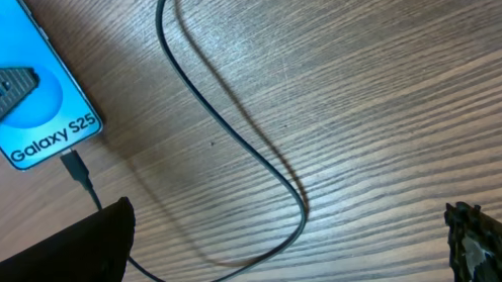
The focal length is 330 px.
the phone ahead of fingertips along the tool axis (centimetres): 15.5
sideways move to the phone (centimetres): 19.0 left
